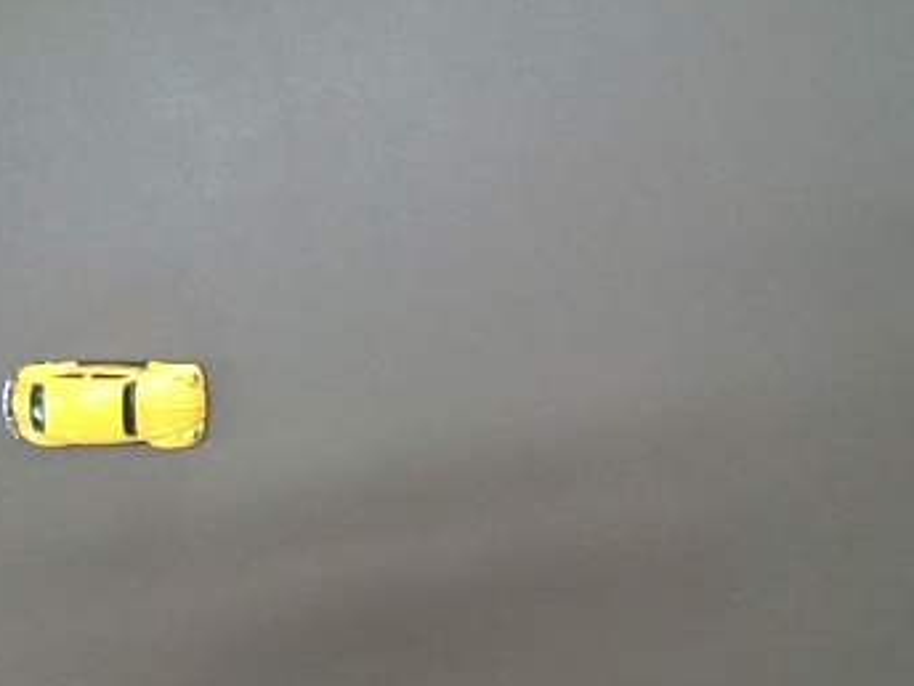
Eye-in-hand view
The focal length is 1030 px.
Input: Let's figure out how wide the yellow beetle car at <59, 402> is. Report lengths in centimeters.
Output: approximately 4.4 cm
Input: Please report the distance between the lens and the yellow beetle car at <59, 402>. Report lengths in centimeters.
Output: approximately 54.9 cm
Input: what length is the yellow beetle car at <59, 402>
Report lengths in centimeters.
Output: approximately 11.1 cm
